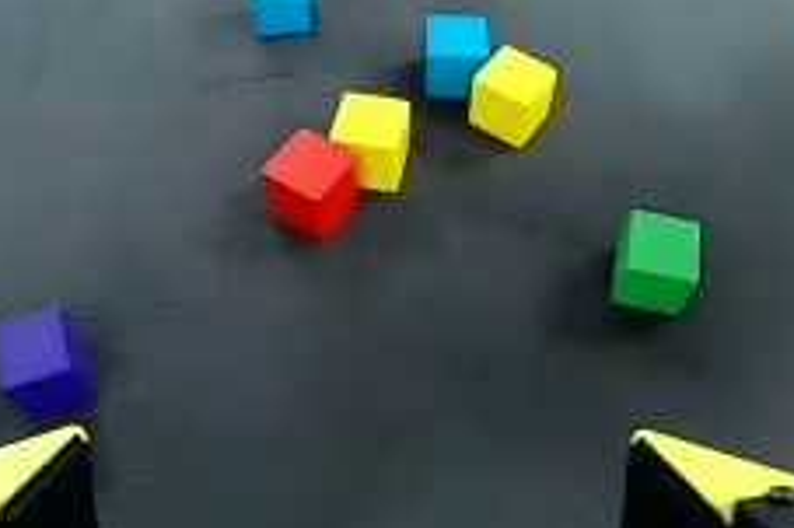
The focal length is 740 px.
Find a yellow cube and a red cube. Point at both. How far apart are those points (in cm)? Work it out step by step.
Yellow cube: at (372, 124), depth ~ 32.1 cm
Red cube: at (309, 176), depth ~ 30.5 cm
Gap across the image ~ 3.5 cm
Depth gap = 32.1 - 30.5 = 1.6 cm
Distance = sqrt(gap across the image**2 + depth gap**2) = sqrt(3.5**2 + 1.6**2) = 3.8 cm
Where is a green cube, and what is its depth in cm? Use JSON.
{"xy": [659, 246], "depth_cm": 27.6}
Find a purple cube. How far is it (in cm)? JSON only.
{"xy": [47, 375], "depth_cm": 25.0}
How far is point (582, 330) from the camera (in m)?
0.286
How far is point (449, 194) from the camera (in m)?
0.333
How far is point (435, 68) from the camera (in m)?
0.354
